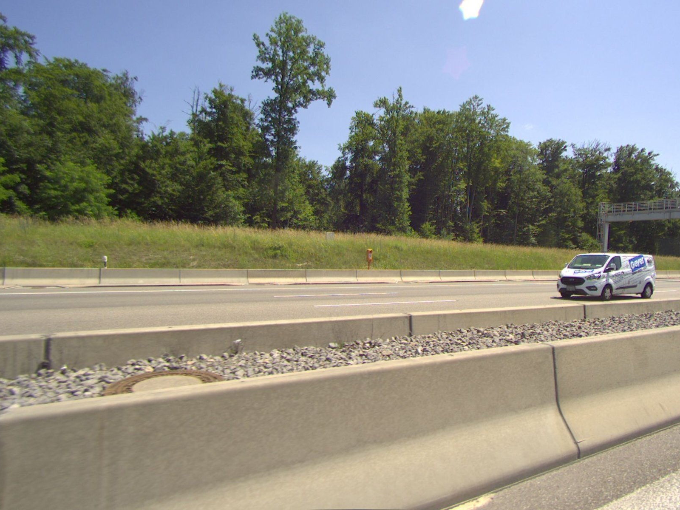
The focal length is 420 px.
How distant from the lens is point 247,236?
31235mm

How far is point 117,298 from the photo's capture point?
550 inches

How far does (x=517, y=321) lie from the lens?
19.1ft

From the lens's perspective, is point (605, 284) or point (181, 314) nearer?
point (181, 314)

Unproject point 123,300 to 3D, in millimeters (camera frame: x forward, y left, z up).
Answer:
(13228, 6643, -1350)

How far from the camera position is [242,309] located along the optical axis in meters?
11.4

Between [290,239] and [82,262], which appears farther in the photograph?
[290,239]

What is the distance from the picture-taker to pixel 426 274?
29.7 metres

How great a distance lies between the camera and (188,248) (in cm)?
2774

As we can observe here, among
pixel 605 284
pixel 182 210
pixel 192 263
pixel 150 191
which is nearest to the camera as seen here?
pixel 605 284

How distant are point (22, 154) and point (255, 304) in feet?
109

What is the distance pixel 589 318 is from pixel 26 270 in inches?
865

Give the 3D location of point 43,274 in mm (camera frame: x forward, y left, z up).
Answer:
(19568, 13305, -838)

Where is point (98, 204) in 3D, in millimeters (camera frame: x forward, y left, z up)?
(35184, 19558, 3968)

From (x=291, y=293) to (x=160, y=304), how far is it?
5477 mm

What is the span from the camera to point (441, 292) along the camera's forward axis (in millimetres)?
18027

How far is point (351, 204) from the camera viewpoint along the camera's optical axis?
76068mm

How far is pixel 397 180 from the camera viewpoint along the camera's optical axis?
5573 centimetres

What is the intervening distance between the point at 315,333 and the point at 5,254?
24.5 metres

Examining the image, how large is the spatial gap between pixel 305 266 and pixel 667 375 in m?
22.0

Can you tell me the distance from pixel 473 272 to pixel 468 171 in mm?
40812

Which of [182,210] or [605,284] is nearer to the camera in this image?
[605,284]

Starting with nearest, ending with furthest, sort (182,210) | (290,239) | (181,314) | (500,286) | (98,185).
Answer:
(181,314) < (500,286) < (290,239) < (98,185) < (182,210)
